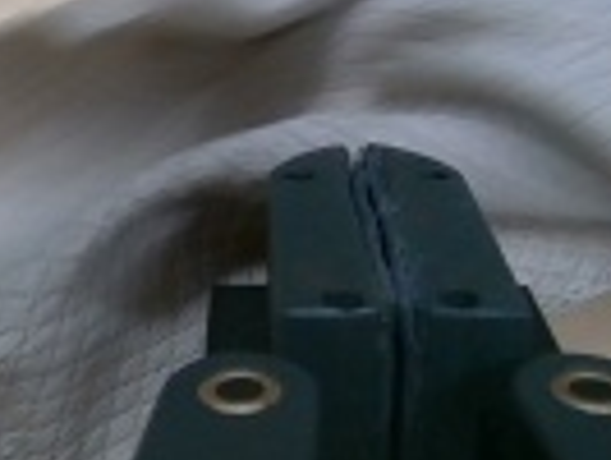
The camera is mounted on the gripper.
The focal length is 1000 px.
Order the cloth located at <480, 62> and the surface at <268, 434> by distance to the camera: which is closest?
The surface at <268, 434>.

Order the surface at <222, 430> and the surface at <415, 57> by distance to the camera: which is closest?
The surface at <222, 430>.

Say the depth of the surface at <2, 135>. (Unit: centimeters)
12.6 cm.

The surface at <57, 80> — depth (centimeters)?
12.6 cm.

